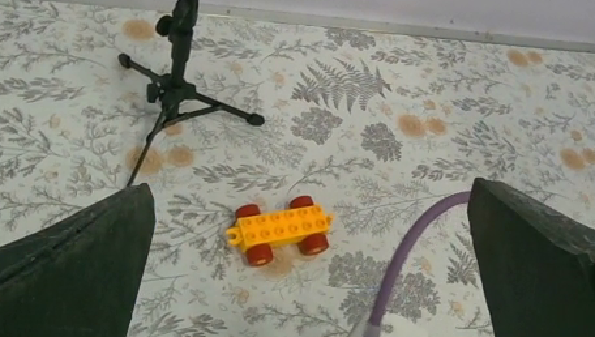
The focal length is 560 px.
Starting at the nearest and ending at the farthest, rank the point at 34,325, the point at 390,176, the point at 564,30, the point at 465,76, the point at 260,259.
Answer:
the point at 34,325
the point at 260,259
the point at 390,176
the point at 465,76
the point at 564,30

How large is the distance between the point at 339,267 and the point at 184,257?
168 mm

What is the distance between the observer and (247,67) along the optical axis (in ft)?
2.459

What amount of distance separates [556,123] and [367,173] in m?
0.362

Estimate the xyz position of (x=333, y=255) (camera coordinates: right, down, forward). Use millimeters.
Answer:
(41, 95, 633)

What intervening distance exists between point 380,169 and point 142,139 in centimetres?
29.3

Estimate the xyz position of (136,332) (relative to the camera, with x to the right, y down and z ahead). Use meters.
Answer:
(-0.148, 0.150, 0.537)

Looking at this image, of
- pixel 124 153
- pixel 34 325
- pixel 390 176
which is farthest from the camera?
pixel 390 176

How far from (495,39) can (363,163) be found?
409mm

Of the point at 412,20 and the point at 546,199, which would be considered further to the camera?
the point at 412,20

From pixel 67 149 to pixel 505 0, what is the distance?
0.706m

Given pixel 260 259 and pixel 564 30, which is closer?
pixel 260 259

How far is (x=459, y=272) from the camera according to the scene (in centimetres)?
66.7

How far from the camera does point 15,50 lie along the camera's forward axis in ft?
2.186

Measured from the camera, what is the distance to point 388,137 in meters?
0.750

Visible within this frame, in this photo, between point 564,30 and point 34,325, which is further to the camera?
point 564,30

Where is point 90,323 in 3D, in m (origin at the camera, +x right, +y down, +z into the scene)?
(-0.040, 0.030, 0.113)

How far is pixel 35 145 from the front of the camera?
0.609 m

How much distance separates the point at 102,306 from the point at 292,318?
1.581 ft

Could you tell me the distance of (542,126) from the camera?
0.849 meters

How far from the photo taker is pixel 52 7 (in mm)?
717

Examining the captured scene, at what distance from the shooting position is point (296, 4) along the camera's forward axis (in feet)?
2.688

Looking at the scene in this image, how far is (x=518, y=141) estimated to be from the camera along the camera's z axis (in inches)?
32.09
